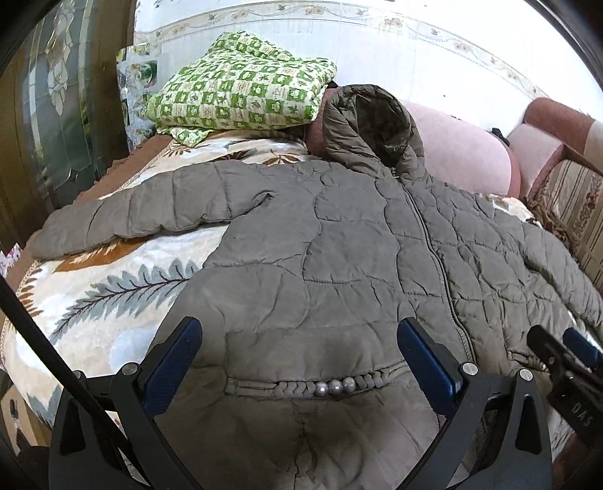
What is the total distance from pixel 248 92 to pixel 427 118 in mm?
516

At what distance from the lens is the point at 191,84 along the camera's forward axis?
1.553 feet

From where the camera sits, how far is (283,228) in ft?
0.823

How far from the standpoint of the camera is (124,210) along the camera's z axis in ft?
0.811

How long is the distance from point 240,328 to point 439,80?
1.045 m

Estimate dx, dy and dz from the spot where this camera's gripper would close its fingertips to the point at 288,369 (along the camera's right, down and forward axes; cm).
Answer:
(-0.8, 4.3, 0.8)

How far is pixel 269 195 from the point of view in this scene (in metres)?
0.298

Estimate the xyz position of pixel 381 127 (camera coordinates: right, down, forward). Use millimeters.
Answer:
(190, -289, 465)

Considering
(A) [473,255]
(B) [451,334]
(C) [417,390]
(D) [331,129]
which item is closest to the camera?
(C) [417,390]

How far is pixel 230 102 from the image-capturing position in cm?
47.9

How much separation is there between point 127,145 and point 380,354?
45.17 inches

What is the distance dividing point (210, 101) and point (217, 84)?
2.05 inches

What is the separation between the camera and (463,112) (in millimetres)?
659

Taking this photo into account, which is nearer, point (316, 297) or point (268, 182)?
point (316, 297)

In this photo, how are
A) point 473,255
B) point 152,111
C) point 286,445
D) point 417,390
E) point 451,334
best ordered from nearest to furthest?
1. point 286,445
2. point 417,390
3. point 451,334
4. point 473,255
5. point 152,111

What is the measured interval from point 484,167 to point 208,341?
2.735ft

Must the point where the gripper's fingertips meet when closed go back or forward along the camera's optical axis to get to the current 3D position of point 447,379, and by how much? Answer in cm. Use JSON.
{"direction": "back", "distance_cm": 7.2}

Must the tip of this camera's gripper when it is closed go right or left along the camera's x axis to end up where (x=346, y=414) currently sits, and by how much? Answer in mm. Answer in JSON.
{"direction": "right", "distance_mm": 29}

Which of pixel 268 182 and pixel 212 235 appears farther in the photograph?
pixel 268 182

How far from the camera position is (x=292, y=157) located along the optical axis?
0.513 metres

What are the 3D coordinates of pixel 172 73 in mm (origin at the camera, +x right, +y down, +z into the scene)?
(-546, -759, 655)

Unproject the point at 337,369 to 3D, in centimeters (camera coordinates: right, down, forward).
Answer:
(2.5, 8.0, 14.1)

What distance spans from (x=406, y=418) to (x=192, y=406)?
0.136 metres

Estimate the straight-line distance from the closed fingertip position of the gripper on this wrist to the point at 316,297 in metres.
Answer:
0.059

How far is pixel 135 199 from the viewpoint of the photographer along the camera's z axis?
10.39 inches

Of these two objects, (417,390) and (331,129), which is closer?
(417,390)

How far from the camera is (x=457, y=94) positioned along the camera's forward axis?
61.8 centimetres
